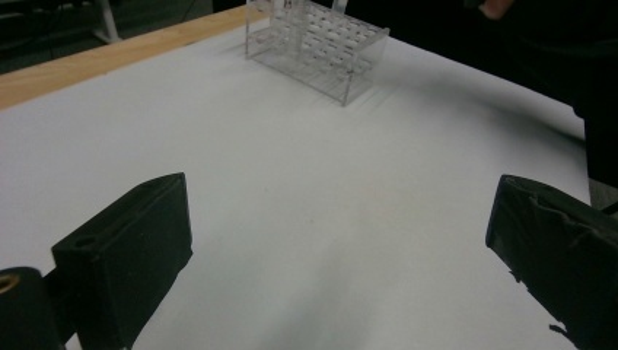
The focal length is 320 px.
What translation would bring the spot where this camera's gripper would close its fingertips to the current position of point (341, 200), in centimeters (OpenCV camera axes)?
(1.8, 1.4, 15.6)

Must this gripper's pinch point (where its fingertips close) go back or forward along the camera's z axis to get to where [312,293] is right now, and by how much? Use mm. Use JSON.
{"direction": "forward", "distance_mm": 95}

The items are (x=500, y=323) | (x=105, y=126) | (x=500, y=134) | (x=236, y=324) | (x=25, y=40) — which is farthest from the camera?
(x=25, y=40)

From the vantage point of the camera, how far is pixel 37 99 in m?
0.30

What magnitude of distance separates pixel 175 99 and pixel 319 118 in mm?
155

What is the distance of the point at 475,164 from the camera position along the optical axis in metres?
0.33

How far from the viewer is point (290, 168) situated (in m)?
0.29

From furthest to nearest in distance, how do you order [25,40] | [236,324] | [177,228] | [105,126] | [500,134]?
[25,40] → [500,134] → [105,126] → [236,324] → [177,228]

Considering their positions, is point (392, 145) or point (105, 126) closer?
point (105, 126)

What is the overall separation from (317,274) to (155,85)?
0.27 meters

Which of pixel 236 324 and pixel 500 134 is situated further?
pixel 500 134

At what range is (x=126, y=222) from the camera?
0.07 meters

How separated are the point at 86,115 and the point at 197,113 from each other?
0.10 meters

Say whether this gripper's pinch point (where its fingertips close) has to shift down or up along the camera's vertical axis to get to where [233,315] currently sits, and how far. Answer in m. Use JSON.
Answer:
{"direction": "down", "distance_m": 0.078}

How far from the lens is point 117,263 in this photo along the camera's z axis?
6.1 centimetres

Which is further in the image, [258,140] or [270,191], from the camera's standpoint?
[258,140]

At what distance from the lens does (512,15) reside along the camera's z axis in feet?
1.10

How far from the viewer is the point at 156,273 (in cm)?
7.4

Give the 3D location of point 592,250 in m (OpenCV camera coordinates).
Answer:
(0.055, 0.014, 0.061)

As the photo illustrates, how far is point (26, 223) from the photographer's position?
0.21 metres

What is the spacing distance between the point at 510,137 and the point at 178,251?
41.3 cm

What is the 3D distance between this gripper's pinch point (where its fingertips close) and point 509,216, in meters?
0.05

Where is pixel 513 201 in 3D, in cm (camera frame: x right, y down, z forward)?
(5.2, 0.7, 8.0)

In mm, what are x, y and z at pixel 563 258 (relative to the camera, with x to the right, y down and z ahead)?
(54, 18, 67)

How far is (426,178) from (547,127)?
0.23 meters

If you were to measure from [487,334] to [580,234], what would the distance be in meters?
0.18

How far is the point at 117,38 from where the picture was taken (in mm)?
1564
